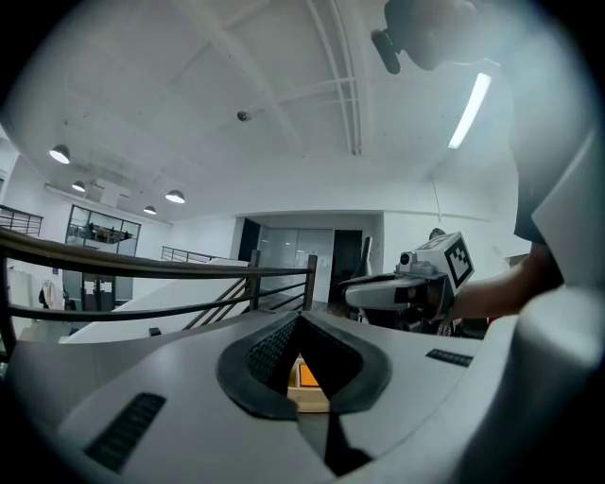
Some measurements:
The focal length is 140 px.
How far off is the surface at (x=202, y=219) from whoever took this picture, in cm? Approx. 449.0 cm
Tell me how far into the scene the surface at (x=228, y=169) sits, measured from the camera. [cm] Approx. 374.4 cm
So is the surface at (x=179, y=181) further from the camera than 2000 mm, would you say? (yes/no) Yes
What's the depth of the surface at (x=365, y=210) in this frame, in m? Approx. 2.457 m
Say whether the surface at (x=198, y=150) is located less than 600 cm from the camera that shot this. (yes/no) Yes
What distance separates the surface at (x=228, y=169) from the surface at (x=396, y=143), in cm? Approx. 433.8 cm
